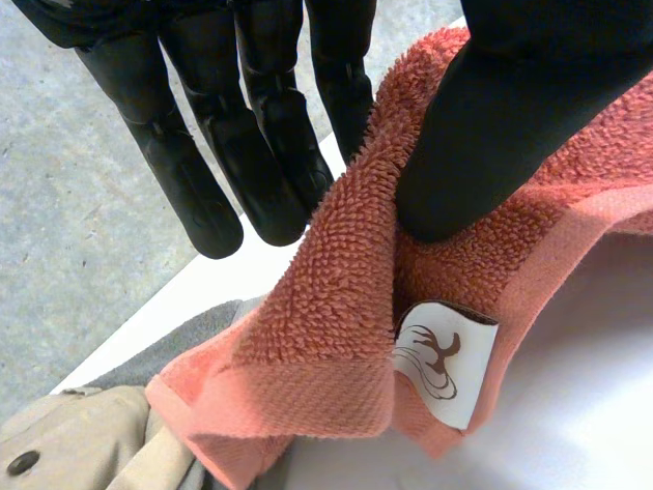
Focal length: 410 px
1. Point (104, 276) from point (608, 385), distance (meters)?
Approx. 0.593 m
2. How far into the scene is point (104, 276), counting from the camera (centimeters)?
Approx. 57.1 cm
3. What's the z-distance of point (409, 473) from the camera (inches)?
Approx. 6.7 in
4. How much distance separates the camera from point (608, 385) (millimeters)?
Approx. 153 mm
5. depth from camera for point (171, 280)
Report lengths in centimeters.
Approx. 61.7 cm
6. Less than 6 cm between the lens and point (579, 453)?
Nope
